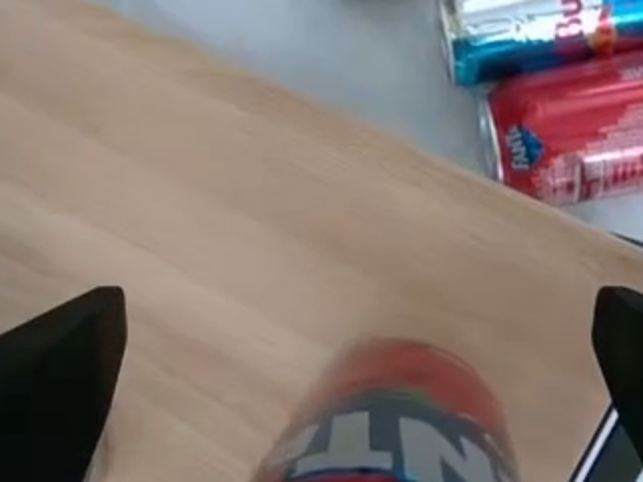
(1) My hand camera: how far up or down to the red can at <388, 455> from my aim?
Solution: 29 mm down.
(2) what's the side-to-side gap from the fingers to the red can at <388, 455>
Solution: 7 mm to the right.
